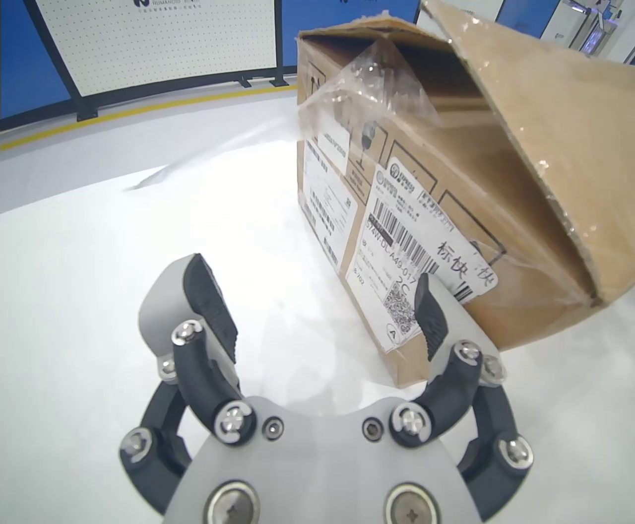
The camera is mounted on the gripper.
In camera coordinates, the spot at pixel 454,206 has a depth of 96 millimeters.
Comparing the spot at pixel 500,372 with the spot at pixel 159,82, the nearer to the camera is the spot at pixel 500,372.
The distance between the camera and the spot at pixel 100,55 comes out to 1344 millimeters.
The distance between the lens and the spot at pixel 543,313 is 73 millimeters.
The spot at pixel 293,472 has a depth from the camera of 50 millimeters.
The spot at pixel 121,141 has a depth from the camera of 1388 millimeters.
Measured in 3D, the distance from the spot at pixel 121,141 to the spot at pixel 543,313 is 2019 millimeters.
